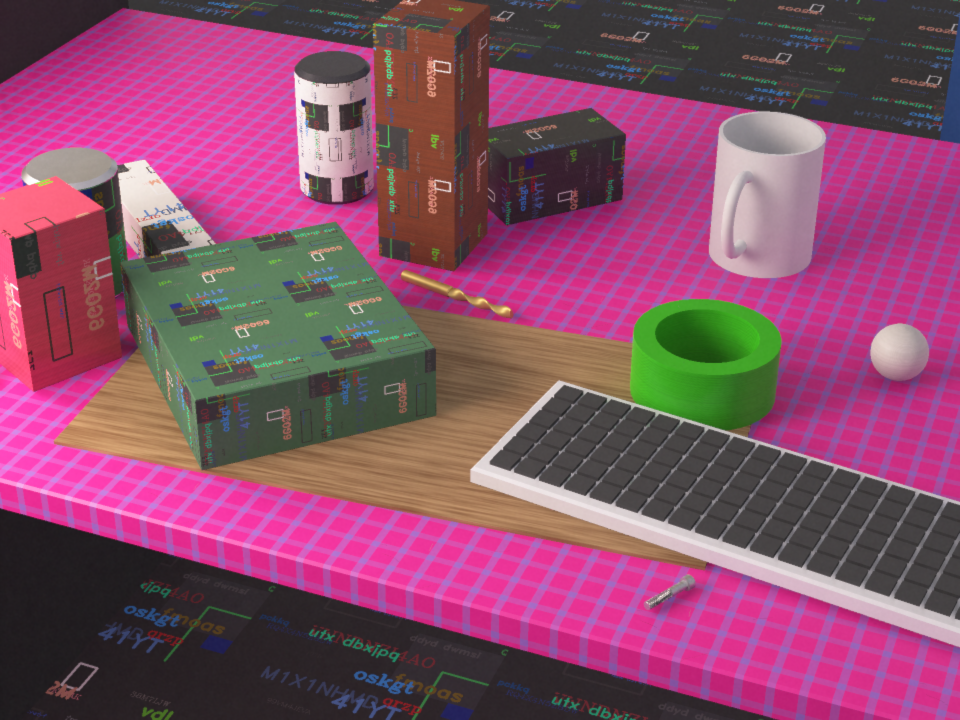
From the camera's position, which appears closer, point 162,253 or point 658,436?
point 658,436

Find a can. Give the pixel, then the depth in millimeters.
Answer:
(334,127), 1526 millimeters

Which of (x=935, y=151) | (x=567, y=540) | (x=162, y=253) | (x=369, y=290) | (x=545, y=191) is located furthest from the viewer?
(x=935, y=151)

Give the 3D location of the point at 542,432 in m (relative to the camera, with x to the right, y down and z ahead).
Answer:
(0.044, 0.051, 1.231)

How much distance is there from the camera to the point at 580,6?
4101 mm

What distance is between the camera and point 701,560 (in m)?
1.138

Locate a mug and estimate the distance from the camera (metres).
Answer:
(766, 194), 1.421 metres

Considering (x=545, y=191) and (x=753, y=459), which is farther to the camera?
(x=545, y=191)

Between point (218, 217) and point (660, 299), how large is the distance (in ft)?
1.315

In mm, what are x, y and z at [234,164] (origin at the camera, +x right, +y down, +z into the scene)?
(-228, -182, 1638)

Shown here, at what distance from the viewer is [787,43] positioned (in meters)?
3.915

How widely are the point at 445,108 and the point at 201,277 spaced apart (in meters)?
0.236

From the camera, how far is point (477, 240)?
1503 mm

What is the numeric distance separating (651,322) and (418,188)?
0.252 metres

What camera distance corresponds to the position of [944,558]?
43.89 inches

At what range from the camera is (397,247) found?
147.6cm

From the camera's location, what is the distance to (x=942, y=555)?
111.7 cm

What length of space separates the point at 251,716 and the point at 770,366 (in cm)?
105.0

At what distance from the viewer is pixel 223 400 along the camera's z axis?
1196 millimetres
